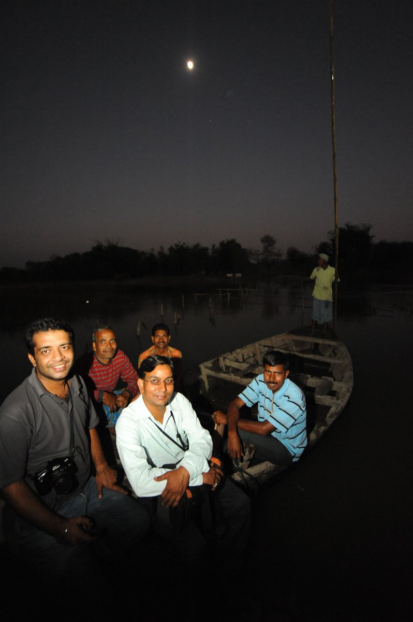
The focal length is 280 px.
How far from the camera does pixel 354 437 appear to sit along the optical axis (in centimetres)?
527

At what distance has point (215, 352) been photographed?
12.2 metres

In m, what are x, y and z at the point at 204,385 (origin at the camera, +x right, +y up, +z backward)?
(-0.05, -1.53, -5.66)

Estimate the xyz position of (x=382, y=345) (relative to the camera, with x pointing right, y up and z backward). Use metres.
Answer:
(7.16, -1.40, -11.29)

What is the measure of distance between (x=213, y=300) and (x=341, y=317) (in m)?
14.1

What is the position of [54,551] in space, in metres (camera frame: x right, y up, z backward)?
(-1.03, -1.63, -1.89)

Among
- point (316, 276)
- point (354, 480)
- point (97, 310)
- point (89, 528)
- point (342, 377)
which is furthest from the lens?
point (97, 310)

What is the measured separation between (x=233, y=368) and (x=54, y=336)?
17.5 ft

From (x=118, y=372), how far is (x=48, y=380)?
7.05 ft

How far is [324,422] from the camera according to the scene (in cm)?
405

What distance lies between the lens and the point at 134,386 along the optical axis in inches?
163

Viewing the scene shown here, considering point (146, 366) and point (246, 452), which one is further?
point (246, 452)

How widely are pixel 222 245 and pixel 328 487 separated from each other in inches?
2499

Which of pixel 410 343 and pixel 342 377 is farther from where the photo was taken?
pixel 410 343

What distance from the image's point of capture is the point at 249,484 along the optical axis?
9.96 feet

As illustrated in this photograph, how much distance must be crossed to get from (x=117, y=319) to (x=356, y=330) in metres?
15.4

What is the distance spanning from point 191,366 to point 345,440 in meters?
6.06

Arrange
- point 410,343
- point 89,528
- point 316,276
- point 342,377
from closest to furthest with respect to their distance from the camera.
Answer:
point 89,528
point 342,377
point 316,276
point 410,343

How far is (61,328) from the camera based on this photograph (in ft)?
7.13

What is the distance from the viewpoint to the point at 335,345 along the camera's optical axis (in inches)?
298

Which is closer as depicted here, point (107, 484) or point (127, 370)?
point (107, 484)

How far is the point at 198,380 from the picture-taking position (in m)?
6.82

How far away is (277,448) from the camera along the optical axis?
3.18 metres
